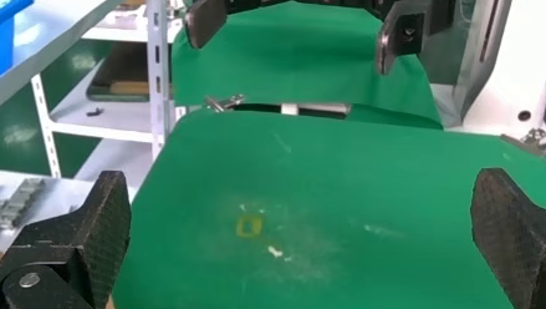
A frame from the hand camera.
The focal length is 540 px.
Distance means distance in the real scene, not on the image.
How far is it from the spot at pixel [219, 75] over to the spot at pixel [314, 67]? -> around 0.8 feet
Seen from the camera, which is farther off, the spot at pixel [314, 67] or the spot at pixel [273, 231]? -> the spot at pixel [314, 67]
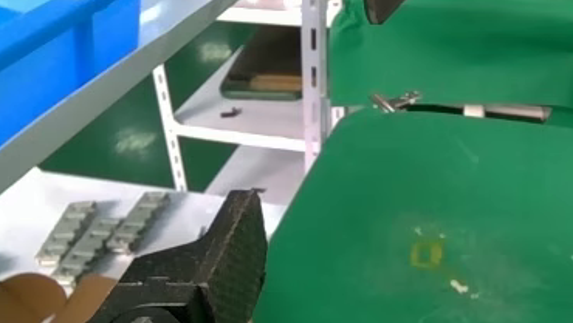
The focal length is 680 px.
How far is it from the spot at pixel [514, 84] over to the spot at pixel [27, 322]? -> around 3.3 feet
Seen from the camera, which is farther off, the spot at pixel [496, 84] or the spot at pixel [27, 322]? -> the spot at pixel [496, 84]
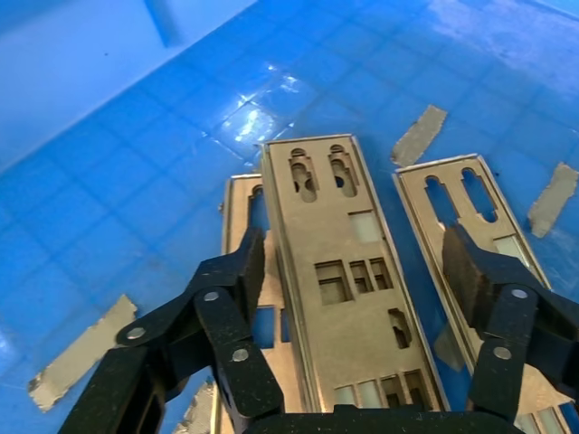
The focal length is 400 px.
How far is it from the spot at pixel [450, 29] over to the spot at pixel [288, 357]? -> around 0.7 feet
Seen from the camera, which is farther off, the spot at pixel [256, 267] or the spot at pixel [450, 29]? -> the spot at pixel [450, 29]
